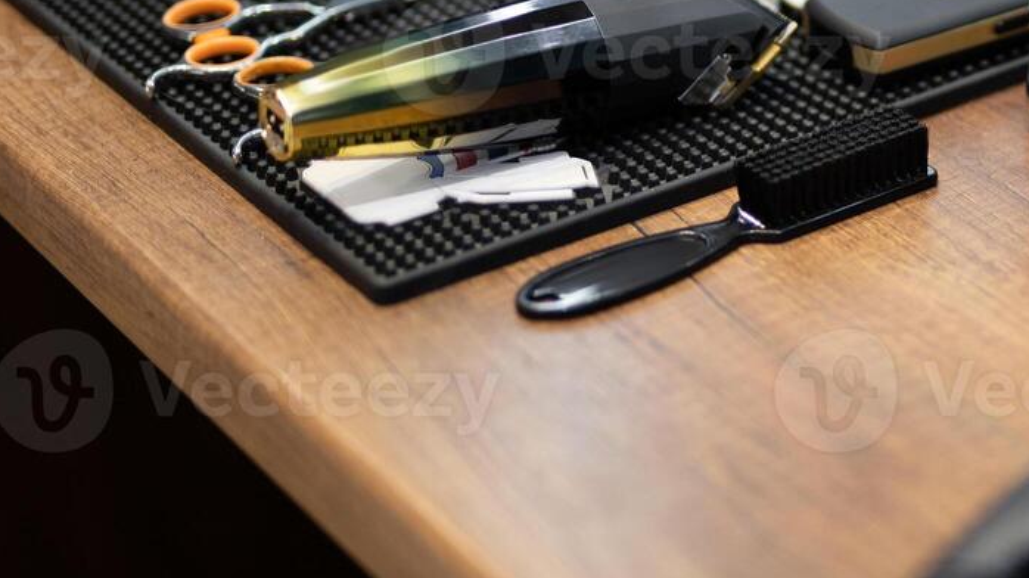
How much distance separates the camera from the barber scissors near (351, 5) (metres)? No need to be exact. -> About 1.12 m.
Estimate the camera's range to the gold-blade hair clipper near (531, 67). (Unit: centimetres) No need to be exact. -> Close to 103 cm.
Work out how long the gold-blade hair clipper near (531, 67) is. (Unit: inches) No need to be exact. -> About 7 in, I think.
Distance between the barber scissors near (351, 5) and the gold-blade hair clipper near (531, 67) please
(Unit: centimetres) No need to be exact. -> 12 cm
